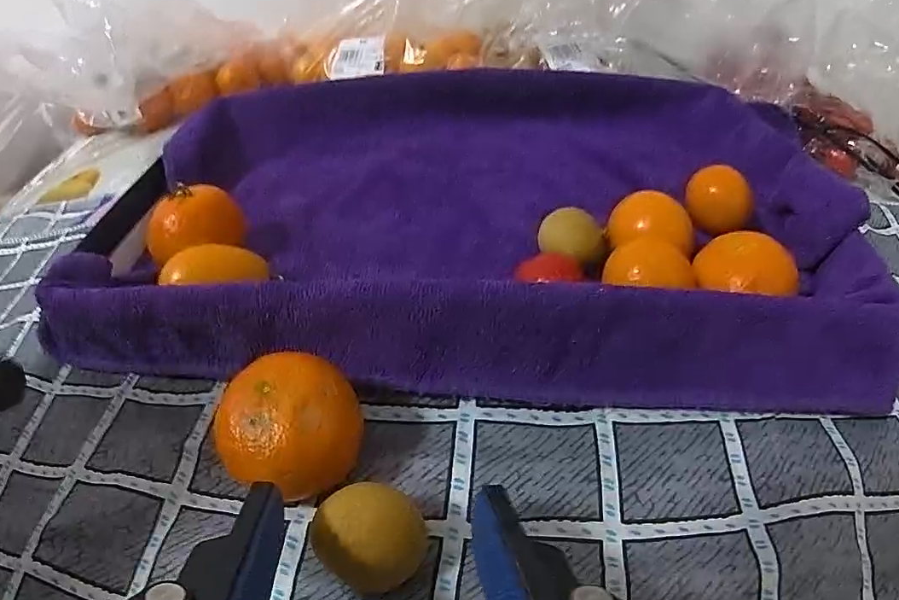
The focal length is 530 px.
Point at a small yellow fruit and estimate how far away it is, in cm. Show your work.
Pixel: (371, 538)
Edges: (335, 491), (405, 582)
Span in pixels = sqrt((405 - 335)**2 + (582 - 491)**2) = 115 px
Actual span ~ 2.7 cm
Depth = focal length * actual span / span in pixels = 530 * 2.7 / 115 = 12.4 cm
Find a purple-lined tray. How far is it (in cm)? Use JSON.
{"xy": [452, 338], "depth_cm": 14.7}
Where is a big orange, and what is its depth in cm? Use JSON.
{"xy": [290, 423], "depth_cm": 13.0}
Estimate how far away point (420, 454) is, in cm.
15.0
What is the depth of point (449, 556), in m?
0.127
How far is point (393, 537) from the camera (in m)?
0.115
